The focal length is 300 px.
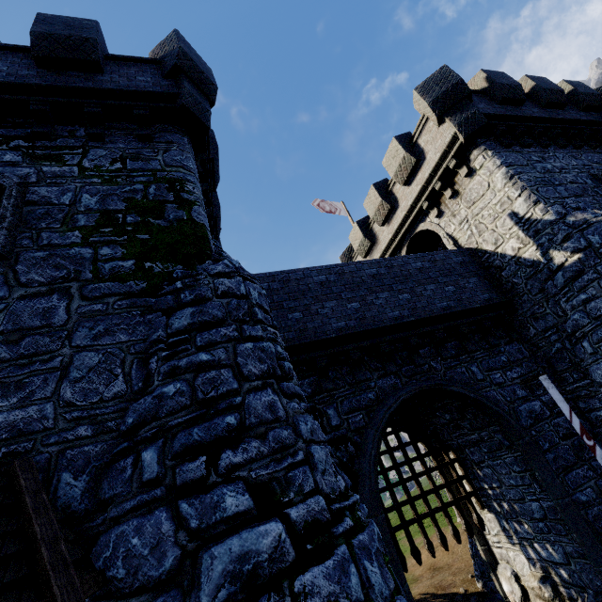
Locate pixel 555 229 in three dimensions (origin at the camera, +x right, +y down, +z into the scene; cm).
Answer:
(767, -214, 908)

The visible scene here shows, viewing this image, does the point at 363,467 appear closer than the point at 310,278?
Yes

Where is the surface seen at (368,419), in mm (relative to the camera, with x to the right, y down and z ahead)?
(1749, 3070, 7828)

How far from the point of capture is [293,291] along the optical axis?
902 cm

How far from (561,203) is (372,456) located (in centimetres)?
954

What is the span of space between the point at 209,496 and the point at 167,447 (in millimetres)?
774

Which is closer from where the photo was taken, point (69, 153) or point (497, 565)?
point (69, 153)

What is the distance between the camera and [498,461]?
923 cm

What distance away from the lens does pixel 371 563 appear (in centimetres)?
332

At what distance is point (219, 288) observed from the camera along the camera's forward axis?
520cm

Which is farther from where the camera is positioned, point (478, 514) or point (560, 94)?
point (560, 94)

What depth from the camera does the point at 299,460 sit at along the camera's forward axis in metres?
3.78

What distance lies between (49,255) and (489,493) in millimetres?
13282

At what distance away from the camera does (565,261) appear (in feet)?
28.9

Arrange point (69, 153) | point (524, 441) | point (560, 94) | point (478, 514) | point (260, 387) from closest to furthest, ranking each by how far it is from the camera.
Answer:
point (260, 387) < point (69, 153) < point (524, 441) < point (478, 514) < point (560, 94)

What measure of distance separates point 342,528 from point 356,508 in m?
0.57

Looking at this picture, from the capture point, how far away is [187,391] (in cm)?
393

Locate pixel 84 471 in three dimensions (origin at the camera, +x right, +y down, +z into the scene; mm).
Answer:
(-2539, 2000, 3525)

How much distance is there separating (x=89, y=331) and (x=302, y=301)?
17.9 feet

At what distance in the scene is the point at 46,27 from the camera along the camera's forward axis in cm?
716

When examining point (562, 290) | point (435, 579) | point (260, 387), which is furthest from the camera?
point (435, 579)

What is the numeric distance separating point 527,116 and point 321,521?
15186 mm

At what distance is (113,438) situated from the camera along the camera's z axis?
12.3 ft
